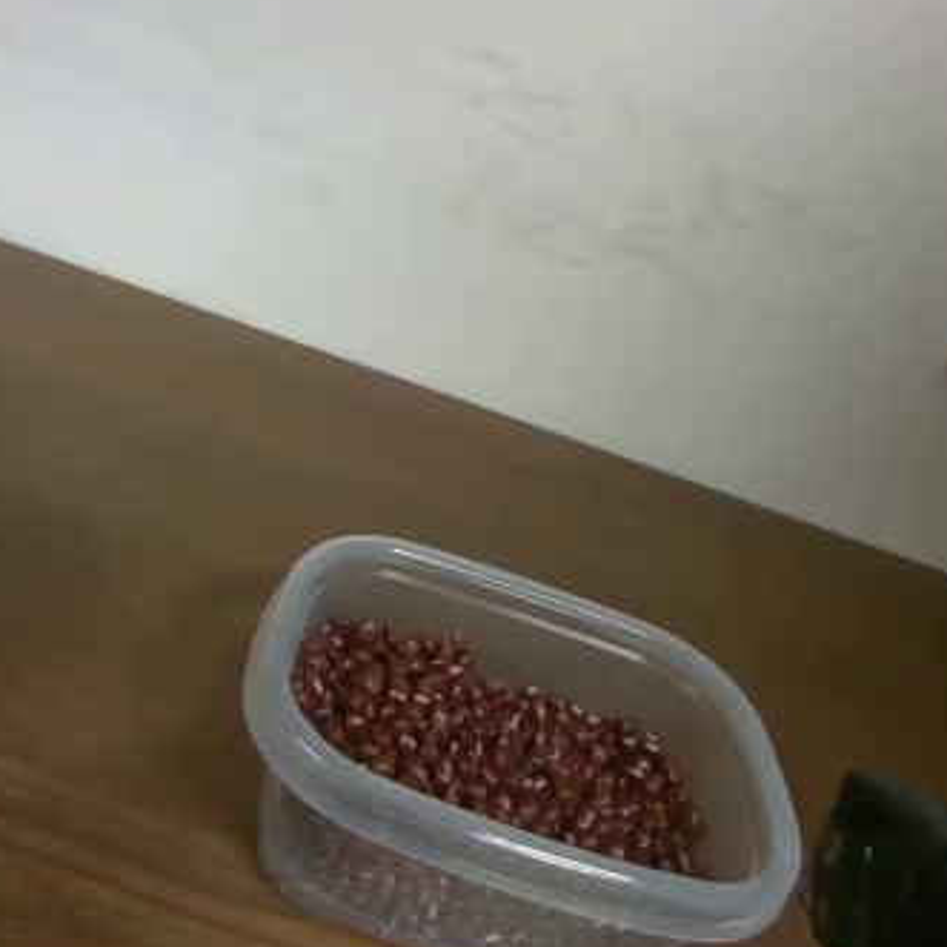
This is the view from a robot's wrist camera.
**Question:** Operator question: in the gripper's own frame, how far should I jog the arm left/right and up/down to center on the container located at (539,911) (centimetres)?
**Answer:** To center the container located at (539,911) on the tool axis, the gripper moves 4.0 cm right and 13.8 cm down.

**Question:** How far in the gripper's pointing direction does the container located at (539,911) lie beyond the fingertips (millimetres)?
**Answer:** 103 mm from the fingertips.

